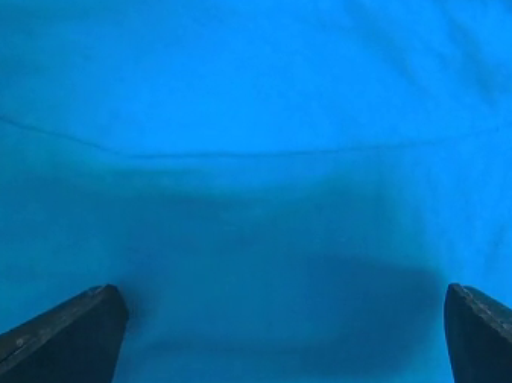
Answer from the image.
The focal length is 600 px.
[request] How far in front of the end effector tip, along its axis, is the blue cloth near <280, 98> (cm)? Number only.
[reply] 3.0
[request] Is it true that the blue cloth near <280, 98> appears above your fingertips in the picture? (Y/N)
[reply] Y
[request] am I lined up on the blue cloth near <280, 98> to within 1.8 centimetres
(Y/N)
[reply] N
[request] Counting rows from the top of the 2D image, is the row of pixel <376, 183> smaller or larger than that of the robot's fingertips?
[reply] smaller
